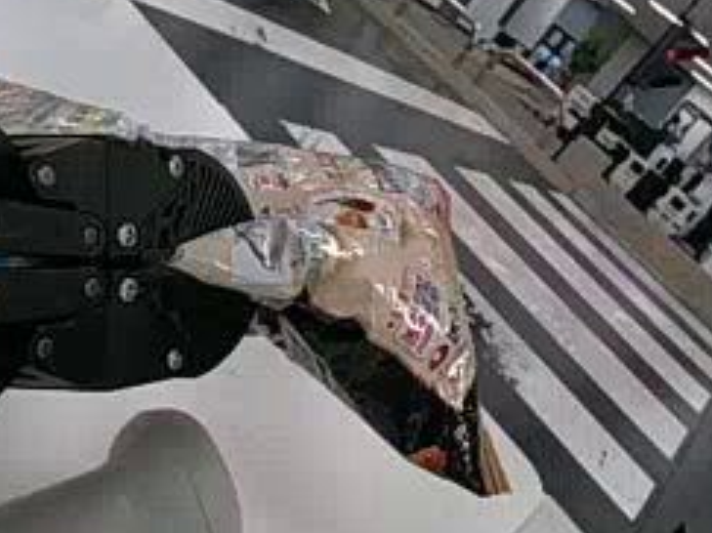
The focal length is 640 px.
the spot at (470, 528) distance from viewpoint	1.4 feet
the spot at (259, 379) distance from viewpoint	1.4 feet
the spot at (276, 481) distance from viewpoint	1.2 feet
the spot at (564, 171) distance from viewpoint	21.1 feet
the spot at (584, 95) distance from viewpoint	29.3 feet
